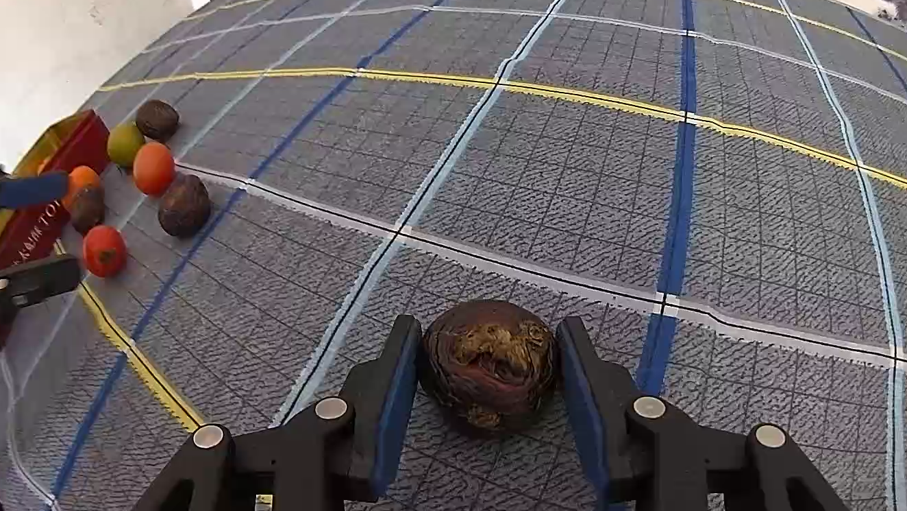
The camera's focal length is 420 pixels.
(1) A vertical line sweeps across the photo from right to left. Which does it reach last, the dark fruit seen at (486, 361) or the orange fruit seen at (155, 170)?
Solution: The orange fruit.
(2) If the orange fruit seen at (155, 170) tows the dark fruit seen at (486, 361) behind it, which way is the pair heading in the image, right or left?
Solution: Left.
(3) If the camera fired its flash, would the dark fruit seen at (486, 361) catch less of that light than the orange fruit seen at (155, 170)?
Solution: No.
